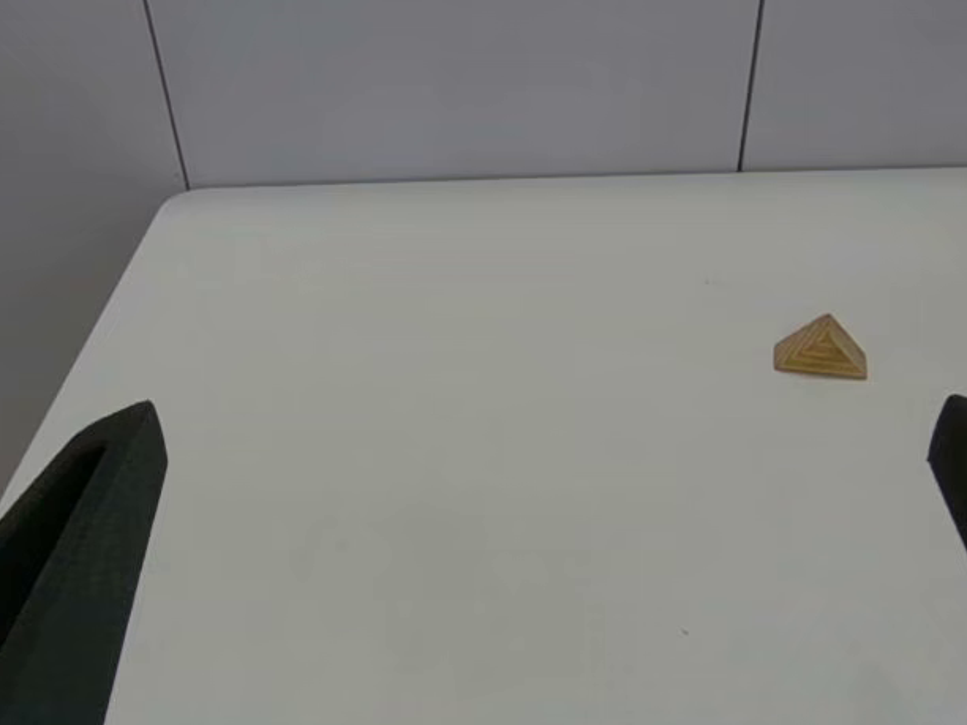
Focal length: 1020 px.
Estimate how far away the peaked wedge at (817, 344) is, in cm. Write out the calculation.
Actual size ≈ 4.2 cm
Edge pixels: (780, 341), (862, 349)
Size in the image = √((862 - 780)² + (349 - 341)²) = 82 px
Depth = focal length · actual size / size in the image = 1020 · 4.2 / 82 = 52.2 cm
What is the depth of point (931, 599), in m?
0.42
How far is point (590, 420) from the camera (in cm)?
51.5
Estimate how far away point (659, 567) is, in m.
0.44
